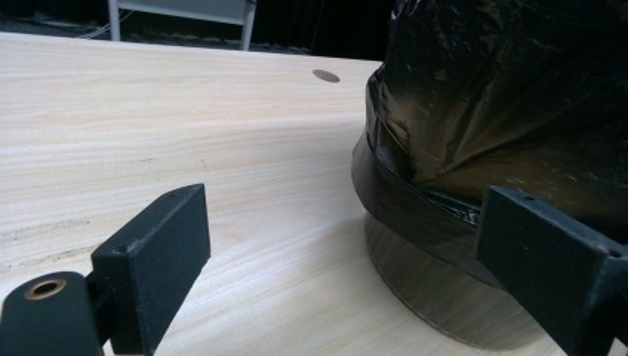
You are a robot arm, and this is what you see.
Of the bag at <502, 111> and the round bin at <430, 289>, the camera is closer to the bag.
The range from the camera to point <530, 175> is 14.5 centimeters.
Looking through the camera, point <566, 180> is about 13.8 centimeters away.
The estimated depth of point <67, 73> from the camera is 34.9 centimeters.
